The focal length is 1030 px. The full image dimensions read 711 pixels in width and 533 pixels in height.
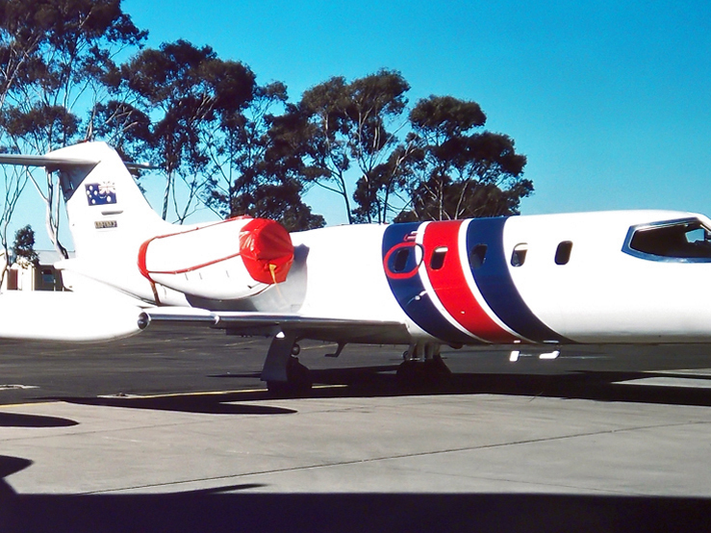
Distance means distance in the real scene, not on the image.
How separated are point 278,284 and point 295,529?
9.94 meters

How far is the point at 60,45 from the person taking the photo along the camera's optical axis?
47.7 m

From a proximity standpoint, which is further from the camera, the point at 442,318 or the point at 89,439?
the point at 442,318

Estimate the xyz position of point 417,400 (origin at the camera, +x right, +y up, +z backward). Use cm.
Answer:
(89, -195, -1483)

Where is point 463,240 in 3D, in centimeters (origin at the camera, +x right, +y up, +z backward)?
(154, 38, -1460)

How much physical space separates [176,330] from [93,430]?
32.4 m

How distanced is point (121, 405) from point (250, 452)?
15.7 feet

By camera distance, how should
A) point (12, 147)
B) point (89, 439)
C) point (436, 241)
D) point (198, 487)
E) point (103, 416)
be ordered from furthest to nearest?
point (12, 147)
point (436, 241)
point (103, 416)
point (89, 439)
point (198, 487)

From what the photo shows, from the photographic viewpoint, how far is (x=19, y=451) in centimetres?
955

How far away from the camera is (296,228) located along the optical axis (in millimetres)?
54667

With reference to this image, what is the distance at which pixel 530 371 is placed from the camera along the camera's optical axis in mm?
20214

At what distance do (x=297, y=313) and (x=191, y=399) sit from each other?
7.54 feet

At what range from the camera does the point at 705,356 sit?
26568 mm

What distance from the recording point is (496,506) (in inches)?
278

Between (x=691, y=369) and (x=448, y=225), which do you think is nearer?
(x=448, y=225)

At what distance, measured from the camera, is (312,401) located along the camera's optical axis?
14.7 meters

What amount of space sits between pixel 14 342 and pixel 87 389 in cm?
449

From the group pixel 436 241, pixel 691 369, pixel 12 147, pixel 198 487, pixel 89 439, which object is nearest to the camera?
pixel 198 487

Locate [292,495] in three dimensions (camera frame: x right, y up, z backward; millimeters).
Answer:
(-458, -1682, -7507)

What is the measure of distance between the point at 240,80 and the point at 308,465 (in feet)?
147

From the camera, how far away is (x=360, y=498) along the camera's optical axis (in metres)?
7.40

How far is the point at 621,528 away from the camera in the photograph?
20.9 ft

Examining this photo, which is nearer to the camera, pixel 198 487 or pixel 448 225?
pixel 198 487
